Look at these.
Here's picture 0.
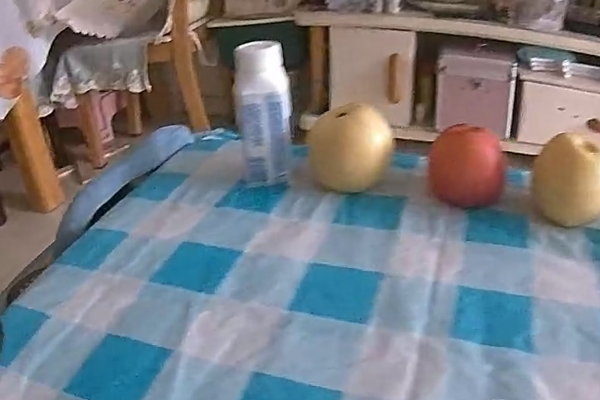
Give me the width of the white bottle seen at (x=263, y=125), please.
50 millimetres
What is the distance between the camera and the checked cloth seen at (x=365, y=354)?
303 millimetres
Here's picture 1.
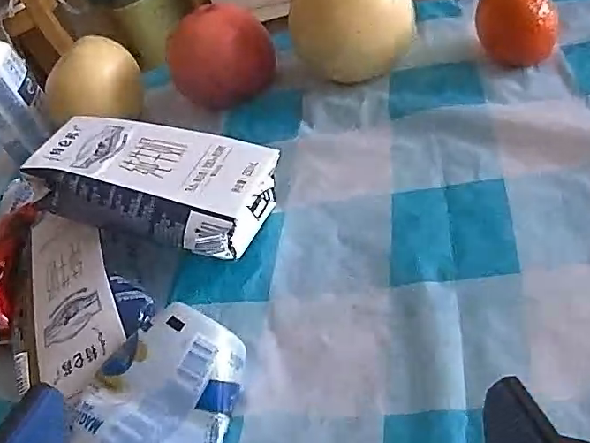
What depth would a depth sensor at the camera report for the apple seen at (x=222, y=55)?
337 millimetres
